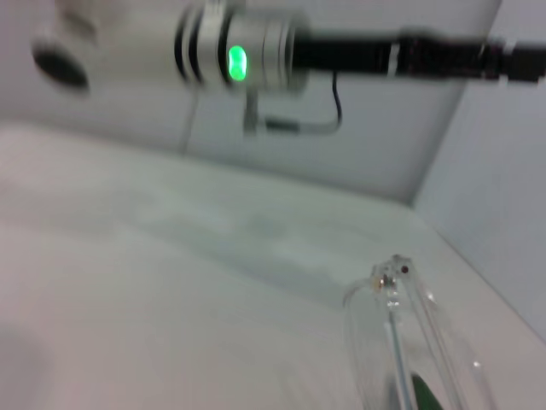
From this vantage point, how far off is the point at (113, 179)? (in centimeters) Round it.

about 54 cm

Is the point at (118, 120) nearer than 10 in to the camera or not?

no

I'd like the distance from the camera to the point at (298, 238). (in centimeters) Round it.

about 55 cm

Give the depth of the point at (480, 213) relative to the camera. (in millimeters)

about 637 mm

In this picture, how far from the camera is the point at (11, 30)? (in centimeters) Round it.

about 63 cm

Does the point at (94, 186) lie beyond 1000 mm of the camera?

no

